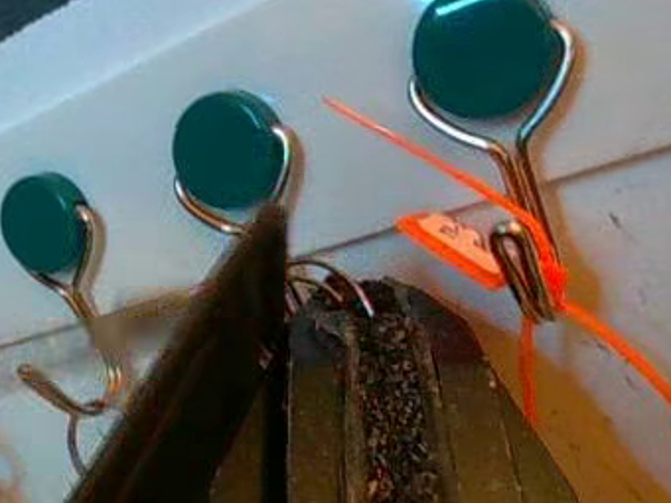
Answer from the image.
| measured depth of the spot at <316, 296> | 10.4cm |
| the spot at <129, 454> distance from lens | 7.3cm |
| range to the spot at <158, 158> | 13.2cm |
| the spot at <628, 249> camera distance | 11.0cm |
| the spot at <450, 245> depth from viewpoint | 10.7cm |
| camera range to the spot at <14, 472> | 17.4cm |
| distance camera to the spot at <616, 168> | 10.8cm |
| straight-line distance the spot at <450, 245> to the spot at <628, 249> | 2.4cm |
